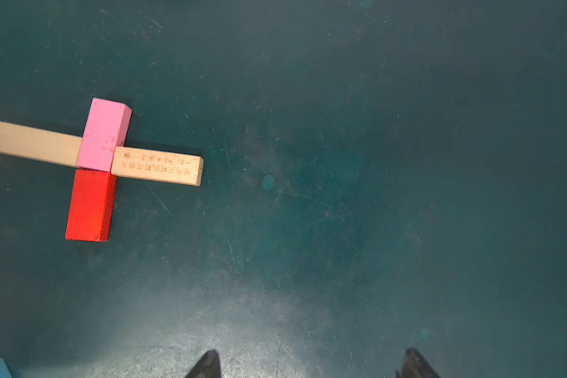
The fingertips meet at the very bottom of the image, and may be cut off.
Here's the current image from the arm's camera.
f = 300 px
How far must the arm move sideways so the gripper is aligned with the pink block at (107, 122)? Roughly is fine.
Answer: 18 cm left
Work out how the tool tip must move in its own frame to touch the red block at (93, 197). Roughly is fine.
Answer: 19 cm left, 3 cm down, 18 cm forward
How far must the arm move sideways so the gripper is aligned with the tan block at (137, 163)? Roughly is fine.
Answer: 16 cm left
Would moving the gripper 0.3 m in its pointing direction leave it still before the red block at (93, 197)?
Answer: no
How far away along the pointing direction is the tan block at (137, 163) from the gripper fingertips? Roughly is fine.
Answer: 20 cm
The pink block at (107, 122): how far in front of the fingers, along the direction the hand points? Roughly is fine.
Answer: 22 cm
